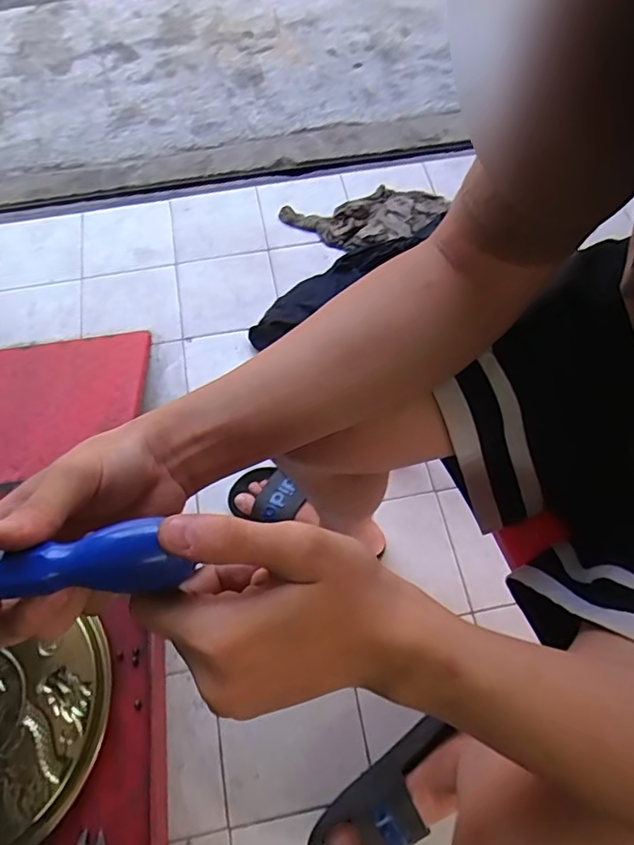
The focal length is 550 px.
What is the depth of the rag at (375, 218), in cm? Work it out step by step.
Endpoints: (292, 228), (443, 197)
Real size ≈ 33.3 cm
Apparent size = √((443 − 292)² + (228 − 197)²) = 154 px
Distance = focal length × real size ÷ apparent size = 550 × 33.3 ÷ 154 = 118.9 cm
